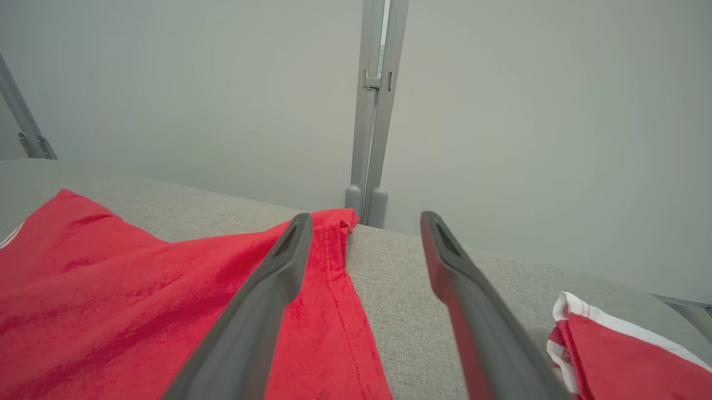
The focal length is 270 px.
Can you tell how far point (342, 369) is from the camera (centimeters)?
Depth: 19.2 cm.
Please report how much more distance separates the camera from point (583, 61) than from the red garment near (611, 355). I need it in centimeters.
Depth difference is 21.2 cm.
what's the real distance the red garment near (611, 355) to point (371, 140)
I need it in centimeters.
Around 47.1 cm.
The metal post near (375, 110) vs point (246, 310): is the first one farther from the camera?
Yep.
Estimate how far from the lens point (221, 20) is. I need it in centimeters.
Point (221, 20) sits about 47.8 cm away.
Distance from point (342, 369) to the metal post near (375, 110) (centimeters)?
It's about 45.1 cm.
